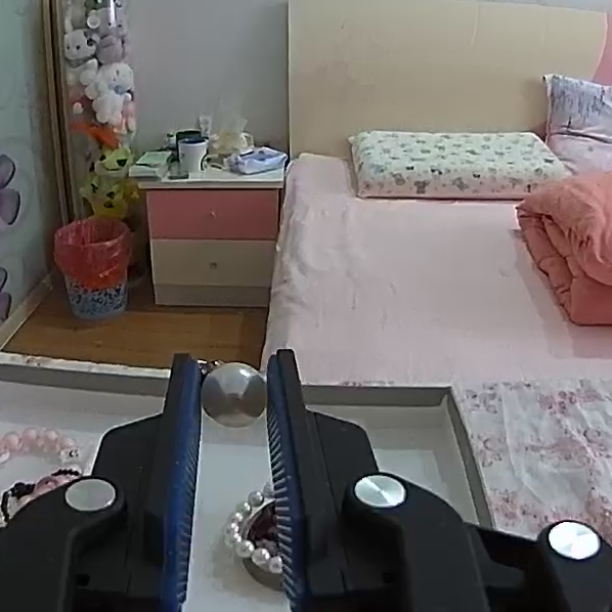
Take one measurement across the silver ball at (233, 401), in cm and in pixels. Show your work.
Physical span ≈ 1.3 cm
Edge pixels: (233, 362), (233, 426)
Span in pixels = 426 - 362 = 64 px
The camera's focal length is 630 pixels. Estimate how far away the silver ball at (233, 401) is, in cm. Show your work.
Depth = focal length × physical span / span in pixels = 630 × 1.3 / 64 = 12.8 cm
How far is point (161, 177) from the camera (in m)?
2.065
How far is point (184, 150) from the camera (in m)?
2.123
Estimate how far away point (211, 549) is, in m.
0.302
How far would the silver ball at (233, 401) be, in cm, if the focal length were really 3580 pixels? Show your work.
Depth = focal length × physical span / span in pixels = 3580 × 1.3 / 64 = 72.7 cm
